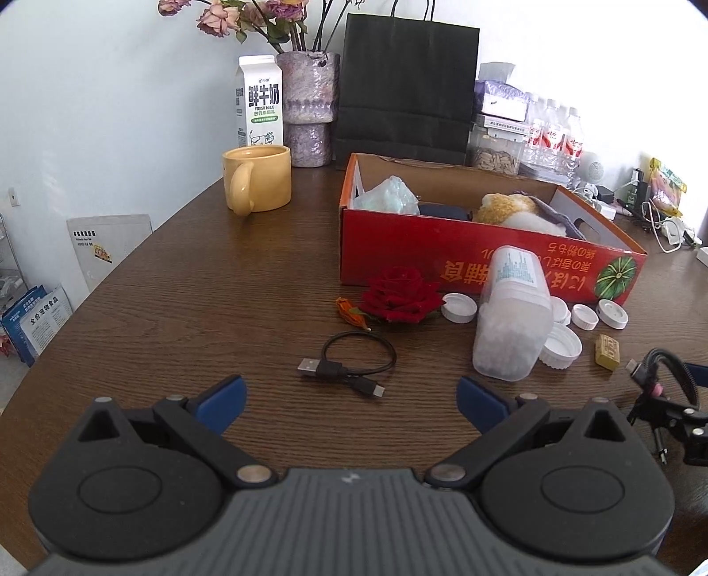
depth of the yellow mug at (256, 173) ... 381 mm
the yellow mug at (256, 173) / the red rose at (397, 297) distance ... 261 mm
